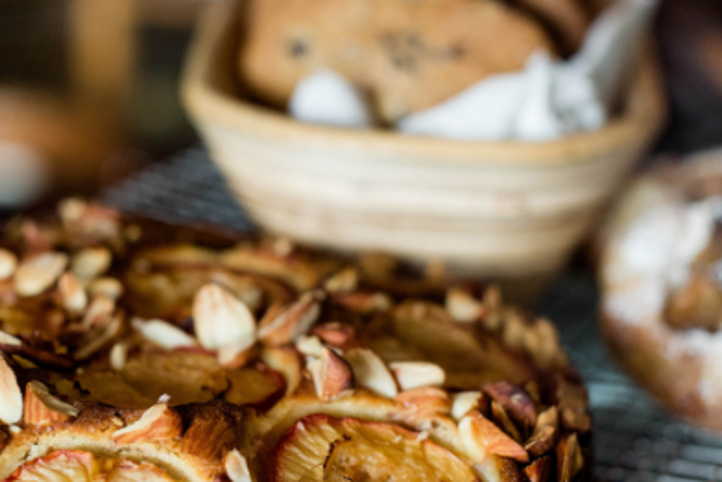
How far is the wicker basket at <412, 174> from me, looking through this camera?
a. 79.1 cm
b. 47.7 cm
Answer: b. 47.7 cm
